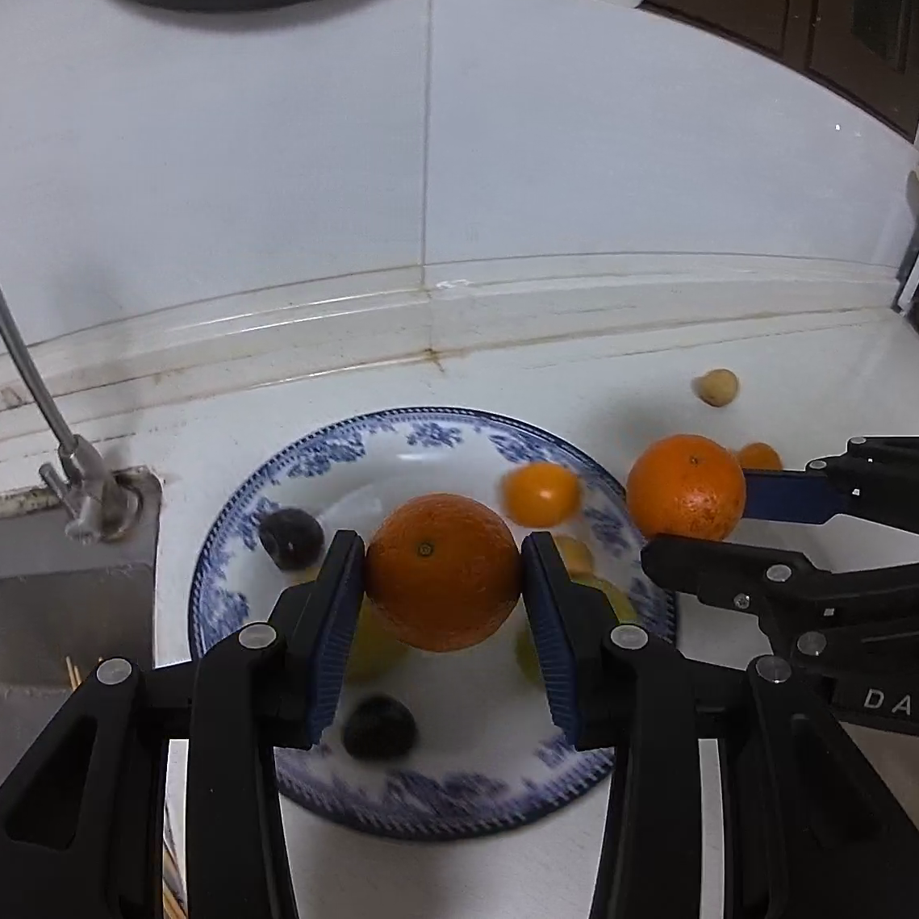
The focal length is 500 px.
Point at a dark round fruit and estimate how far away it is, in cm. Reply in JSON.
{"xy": [382, 728], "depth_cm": 15.0}
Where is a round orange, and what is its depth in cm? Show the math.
Position in the image: (539, 495)
Opposite edges: (501, 495), (580, 495)
Span in the image = 580 − 501 = 79 px
Actual span ≈ 3.8 cm
Depth = focal length × actual span / span in the image = 500 × 3.8 / 79 = 24.1 cm
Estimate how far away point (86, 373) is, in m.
0.262
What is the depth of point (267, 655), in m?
0.072
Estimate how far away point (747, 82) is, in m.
0.256
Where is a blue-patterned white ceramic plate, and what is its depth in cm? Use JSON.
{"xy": [490, 764], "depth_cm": 15.1}
